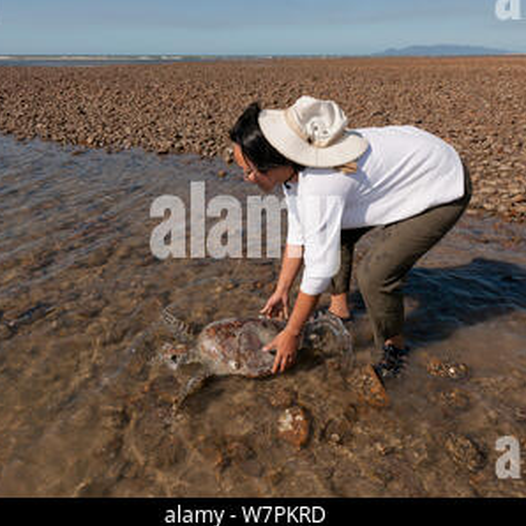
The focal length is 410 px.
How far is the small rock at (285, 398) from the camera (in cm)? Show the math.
Opposite edges: (269, 399), (297, 399)
Actual size ≈ 24.4 cm
Apparent size = 297 - 269 = 28 px
Distance from the camera = focal length * actual size / apparent size = 410 * 24.4 / 28 = 357.3 cm
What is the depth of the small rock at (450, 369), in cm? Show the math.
Opposite edges: (427, 364), (468, 373)
Actual size ≈ 39.2 cm
Apparent size = sqrt((468 - 427)^2 + (373 - 364)^2) = 42 px
Distance from the camera = focal length * actual size / apparent size = 410 * 39.2 / 42 = 382.7 cm
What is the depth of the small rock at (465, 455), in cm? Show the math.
Opposite edges: (447, 436), (482, 468)
Actual size ≈ 34.4 cm
Apparent size = sqrt((482 - 447)^2 + (468 - 436)^2) = 47 px
Distance from the camera = focal length * actual size / apparent size = 410 * 34.4 / 47 = 300.1 cm
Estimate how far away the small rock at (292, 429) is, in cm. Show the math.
Opposite edges: (296, 405), (296, 447)
Actual size ≈ 32.6 cm
Apparent size = 447 - 405 = 42 px
Distance from the camera = focal length * actual size / apparent size = 410 * 32.6 / 42 = 318.2 cm
